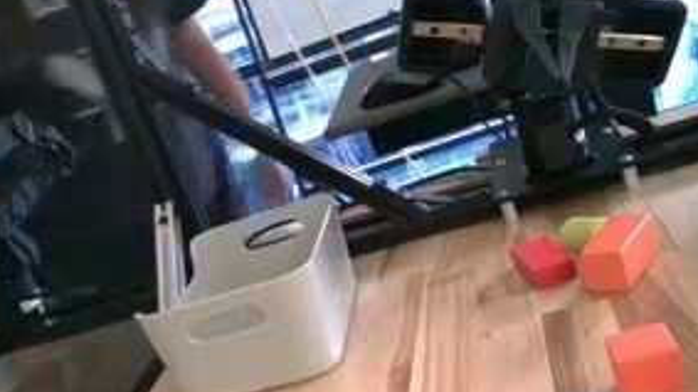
Please determine whether the spot at (161, 77) is closer to the camera than the spot at (363, 385). True or false?
false
How far off is the spot at (607, 321) from whoever took this picture in cm?
50.3 centimetres
is the spot at (459, 188) nearer to camera compared to the spot at (336, 223)
True or false?
false
